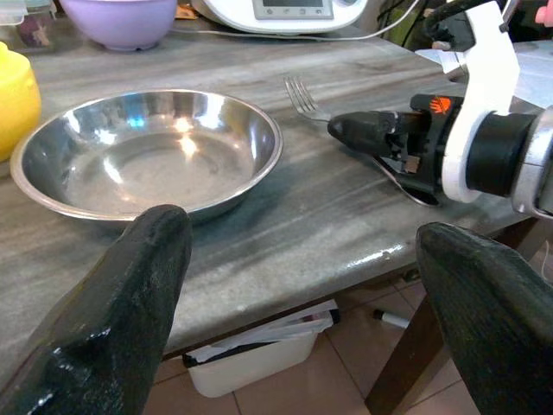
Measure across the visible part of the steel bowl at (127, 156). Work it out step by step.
Real size ~ 16.0 cm
Opposite edges: (13, 155), (279, 158)
Apparent size = sqrt((279 - 13)**2 + (158 - 155)**2) = 266 px
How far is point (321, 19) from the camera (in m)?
0.525
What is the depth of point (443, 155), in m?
0.209
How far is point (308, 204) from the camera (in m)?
0.240
